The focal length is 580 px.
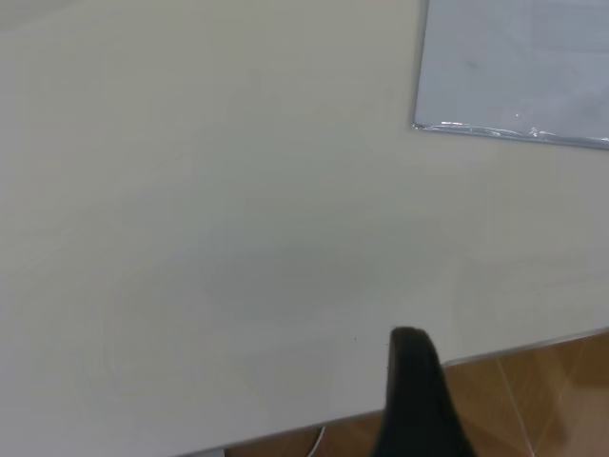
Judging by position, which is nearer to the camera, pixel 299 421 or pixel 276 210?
pixel 299 421

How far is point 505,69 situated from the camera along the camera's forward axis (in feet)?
1.912

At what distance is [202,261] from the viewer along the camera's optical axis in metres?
0.506

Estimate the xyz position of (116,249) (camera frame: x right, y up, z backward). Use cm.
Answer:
(-17.0, -1.3, -51.3)

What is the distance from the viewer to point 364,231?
20.20 inches

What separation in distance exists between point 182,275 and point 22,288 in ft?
0.443

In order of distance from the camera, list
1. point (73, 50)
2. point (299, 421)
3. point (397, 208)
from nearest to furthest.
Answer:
point (299, 421), point (397, 208), point (73, 50)

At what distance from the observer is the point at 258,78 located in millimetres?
590

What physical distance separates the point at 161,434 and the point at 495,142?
38.6 centimetres

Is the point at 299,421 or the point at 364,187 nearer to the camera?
the point at 299,421

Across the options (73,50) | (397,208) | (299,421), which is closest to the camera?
(299,421)

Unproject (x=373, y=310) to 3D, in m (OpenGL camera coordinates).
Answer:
(0.052, -0.062, -0.481)

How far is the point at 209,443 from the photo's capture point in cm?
43.8

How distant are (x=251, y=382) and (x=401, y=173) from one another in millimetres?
230

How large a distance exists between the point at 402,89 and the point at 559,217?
0.193 m

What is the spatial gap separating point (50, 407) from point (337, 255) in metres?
0.257

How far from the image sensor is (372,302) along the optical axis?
484 mm

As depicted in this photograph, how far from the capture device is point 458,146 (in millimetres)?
548

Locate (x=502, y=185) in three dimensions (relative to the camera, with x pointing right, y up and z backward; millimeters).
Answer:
(173, 45, -529)

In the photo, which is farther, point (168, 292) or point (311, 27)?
point (311, 27)

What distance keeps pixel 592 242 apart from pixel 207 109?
373mm

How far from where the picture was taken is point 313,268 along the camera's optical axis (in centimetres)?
49.9

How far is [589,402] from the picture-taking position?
120.9cm
